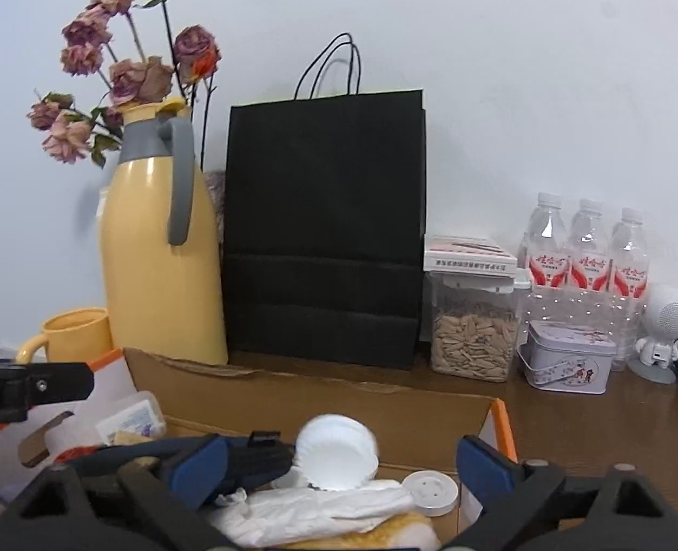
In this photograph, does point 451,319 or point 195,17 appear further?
point 195,17

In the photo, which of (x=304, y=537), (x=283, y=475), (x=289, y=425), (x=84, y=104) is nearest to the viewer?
(x=304, y=537)

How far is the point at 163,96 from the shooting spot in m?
0.438

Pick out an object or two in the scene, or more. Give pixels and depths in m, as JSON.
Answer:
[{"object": "white ribbed lid", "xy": [335, 457], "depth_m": 0.137}, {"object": "black paper bag", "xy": [326, 224], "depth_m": 0.476}, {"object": "small white cap", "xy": [430, 490], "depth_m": 0.241}, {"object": "tin", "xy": [568, 355], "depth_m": 0.394}, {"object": "seed jar", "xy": [472, 333], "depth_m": 0.427}]

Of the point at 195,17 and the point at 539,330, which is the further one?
the point at 195,17

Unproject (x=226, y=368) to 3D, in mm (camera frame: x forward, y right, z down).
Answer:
(305, -89, 72)

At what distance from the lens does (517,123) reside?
1.608ft

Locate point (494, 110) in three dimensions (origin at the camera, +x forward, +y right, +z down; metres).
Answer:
(0.495, 0.210, -0.236)

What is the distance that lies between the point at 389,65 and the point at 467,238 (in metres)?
0.272

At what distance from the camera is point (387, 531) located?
0.139 meters

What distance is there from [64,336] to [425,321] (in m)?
0.428

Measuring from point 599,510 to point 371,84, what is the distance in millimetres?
575

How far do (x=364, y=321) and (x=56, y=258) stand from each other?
2.451 ft

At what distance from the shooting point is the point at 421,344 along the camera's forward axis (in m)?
0.523

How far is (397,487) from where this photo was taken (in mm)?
155

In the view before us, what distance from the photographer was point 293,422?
295 millimetres

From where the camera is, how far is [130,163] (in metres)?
0.380

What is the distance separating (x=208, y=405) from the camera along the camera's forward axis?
1.037ft
